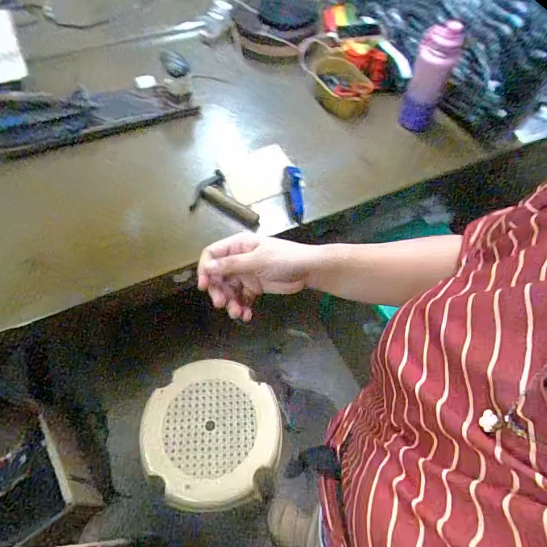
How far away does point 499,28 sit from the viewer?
861 mm

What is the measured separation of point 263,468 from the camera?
0.85 metres

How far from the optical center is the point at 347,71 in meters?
1.09

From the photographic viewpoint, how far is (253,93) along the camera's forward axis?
1.17 meters

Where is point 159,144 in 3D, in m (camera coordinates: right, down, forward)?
(-0.294, -0.334, 1.009)

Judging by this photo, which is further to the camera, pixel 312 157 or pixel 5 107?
pixel 312 157

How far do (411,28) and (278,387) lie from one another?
1.16m

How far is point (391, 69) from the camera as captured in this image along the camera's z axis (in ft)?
3.45

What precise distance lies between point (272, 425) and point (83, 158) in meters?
0.76

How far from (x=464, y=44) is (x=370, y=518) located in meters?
0.98

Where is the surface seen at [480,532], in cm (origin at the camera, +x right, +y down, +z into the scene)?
(10.1, 12.6, 19.1)

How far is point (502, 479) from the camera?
19.9 centimetres

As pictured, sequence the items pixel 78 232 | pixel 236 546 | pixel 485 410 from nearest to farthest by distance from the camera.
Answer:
pixel 485 410 < pixel 78 232 < pixel 236 546

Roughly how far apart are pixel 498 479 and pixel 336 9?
1423 millimetres

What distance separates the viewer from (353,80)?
1.07m

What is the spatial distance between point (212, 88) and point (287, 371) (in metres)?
0.93

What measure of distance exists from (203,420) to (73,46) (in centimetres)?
125.4

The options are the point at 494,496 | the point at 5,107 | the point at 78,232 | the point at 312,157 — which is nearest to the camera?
the point at 494,496

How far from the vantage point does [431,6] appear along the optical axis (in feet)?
3.43

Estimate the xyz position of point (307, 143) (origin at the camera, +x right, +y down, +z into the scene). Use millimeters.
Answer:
(110, -424, 1272)

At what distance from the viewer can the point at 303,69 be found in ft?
3.58
